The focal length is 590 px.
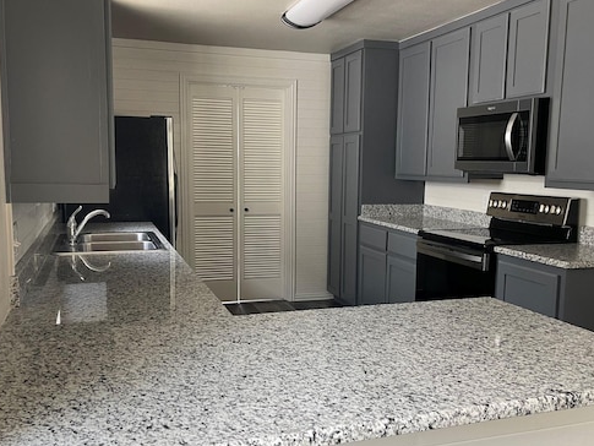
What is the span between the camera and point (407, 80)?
482 centimetres

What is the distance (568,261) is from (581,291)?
163mm

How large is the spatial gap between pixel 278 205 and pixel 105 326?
4089 mm

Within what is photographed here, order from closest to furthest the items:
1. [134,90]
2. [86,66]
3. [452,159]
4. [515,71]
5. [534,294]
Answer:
1. [86,66]
2. [534,294]
3. [515,71]
4. [452,159]
5. [134,90]

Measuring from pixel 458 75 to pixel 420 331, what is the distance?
9.83 ft

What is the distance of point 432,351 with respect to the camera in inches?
53.7

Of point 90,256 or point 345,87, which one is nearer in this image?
point 90,256

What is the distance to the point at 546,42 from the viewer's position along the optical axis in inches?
129

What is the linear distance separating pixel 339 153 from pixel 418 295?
1.78m

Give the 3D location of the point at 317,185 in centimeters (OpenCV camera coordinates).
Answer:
(20, -36, 572)

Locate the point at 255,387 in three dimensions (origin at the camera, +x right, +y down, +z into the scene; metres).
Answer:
(-0.08, 0.31, 1.13)

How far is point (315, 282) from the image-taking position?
5.79m

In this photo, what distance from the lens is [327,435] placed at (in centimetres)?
95

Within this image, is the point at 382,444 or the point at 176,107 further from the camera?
the point at 176,107

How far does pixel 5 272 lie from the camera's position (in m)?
1.63

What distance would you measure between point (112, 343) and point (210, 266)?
4073 mm

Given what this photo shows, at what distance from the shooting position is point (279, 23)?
4389mm

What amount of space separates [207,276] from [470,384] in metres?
4.51

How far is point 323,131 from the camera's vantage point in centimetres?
568

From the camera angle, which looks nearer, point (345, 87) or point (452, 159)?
point (452, 159)

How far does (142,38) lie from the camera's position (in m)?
5.01

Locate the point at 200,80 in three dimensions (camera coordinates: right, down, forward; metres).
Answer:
(-0.85, -1.25, 5.27)

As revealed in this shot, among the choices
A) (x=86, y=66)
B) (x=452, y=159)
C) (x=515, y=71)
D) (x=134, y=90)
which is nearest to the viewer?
(x=86, y=66)
